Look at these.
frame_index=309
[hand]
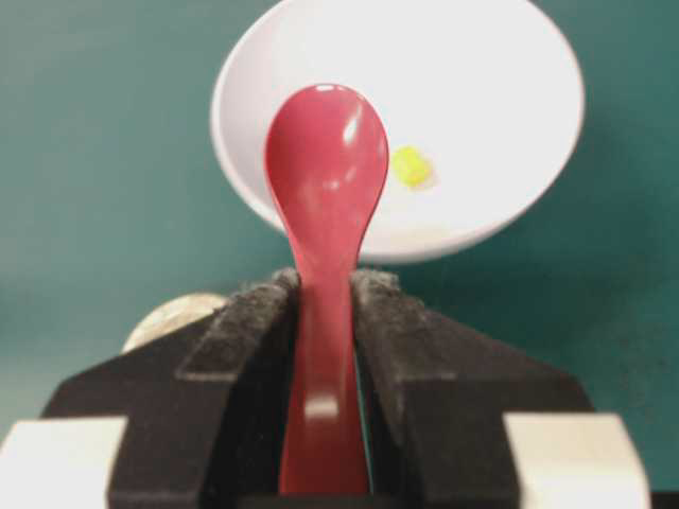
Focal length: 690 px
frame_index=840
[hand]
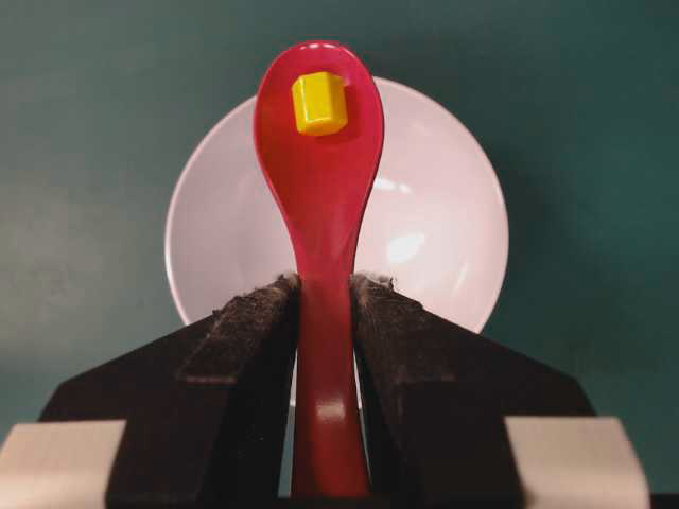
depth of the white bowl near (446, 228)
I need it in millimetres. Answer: The depth is 345 millimetres.
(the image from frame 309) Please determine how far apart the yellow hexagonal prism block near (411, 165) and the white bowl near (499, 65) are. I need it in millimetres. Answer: Just about 66 millimetres.
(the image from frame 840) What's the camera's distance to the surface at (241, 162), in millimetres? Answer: I'd estimate 345 millimetres.
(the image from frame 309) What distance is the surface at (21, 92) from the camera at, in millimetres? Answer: 409 millimetres from the camera.
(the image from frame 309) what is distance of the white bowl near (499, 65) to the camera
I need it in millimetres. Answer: Depth: 334 millimetres.
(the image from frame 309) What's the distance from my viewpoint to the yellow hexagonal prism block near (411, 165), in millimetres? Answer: 329 millimetres or so.
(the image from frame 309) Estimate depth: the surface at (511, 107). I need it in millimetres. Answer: 326 millimetres, roughly.
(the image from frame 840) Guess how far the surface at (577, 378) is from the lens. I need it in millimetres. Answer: Close to 354 millimetres.
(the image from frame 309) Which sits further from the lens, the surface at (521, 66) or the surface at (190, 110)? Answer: The farther one is the surface at (190, 110).
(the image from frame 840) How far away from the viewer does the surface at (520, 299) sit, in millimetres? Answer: I'd say 363 millimetres.
